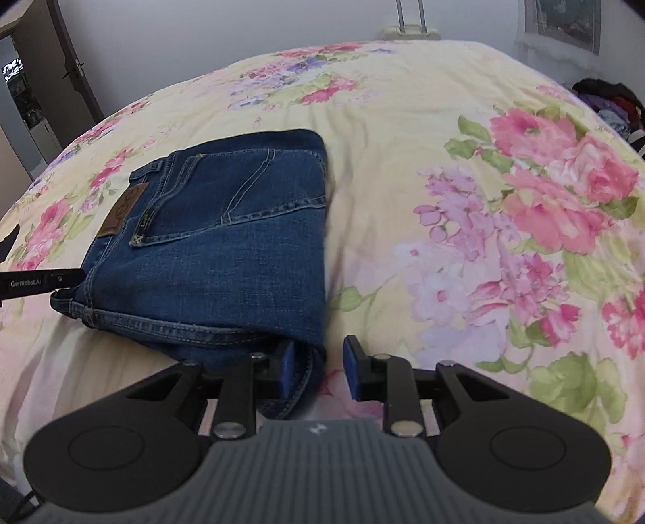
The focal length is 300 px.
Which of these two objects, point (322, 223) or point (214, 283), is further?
point (322, 223)

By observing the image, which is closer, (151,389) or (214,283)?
(151,389)

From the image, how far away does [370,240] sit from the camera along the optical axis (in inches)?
8.25

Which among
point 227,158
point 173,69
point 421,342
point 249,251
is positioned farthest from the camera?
point 173,69

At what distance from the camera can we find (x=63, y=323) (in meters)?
0.232

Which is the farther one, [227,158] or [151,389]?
[227,158]

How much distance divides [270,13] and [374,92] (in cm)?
175.1

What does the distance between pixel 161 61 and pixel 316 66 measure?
74.86 inches

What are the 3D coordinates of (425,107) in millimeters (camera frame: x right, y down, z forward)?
(139, -214, 337)

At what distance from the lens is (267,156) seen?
0.891 ft

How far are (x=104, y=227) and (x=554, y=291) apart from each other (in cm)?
42.0

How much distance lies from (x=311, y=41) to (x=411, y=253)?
2.013 m

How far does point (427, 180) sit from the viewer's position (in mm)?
242

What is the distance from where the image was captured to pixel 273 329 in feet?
0.480

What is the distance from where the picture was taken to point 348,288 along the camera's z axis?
0.187 metres

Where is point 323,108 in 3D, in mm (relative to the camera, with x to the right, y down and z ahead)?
(6, -230, 387)

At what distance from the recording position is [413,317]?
0.163 metres

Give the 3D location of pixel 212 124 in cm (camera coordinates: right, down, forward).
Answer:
(-18.5, -25.3, 45.6)

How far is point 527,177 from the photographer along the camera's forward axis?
23.8cm

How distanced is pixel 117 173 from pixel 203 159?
28.0cm

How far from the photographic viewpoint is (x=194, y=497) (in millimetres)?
36

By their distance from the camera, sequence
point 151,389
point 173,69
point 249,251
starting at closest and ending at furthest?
point 151,389 → point 249,251 → point 173,69

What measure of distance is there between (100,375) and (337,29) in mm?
2094
